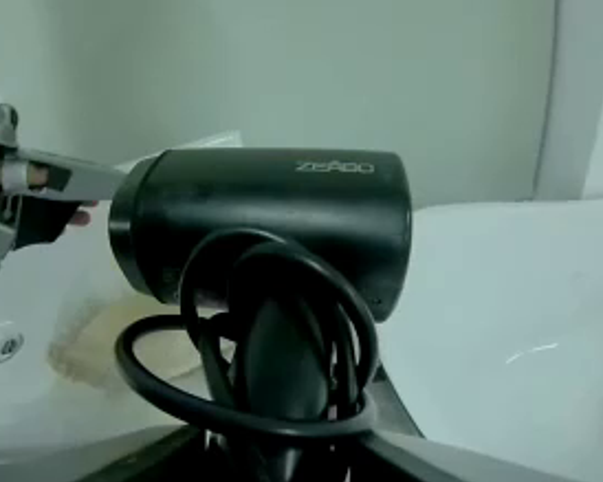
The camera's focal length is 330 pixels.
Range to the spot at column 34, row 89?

56 cm

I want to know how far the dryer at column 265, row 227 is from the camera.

12 cm

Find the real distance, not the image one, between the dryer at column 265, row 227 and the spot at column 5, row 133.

24 cm

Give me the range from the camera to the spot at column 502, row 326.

62 cm

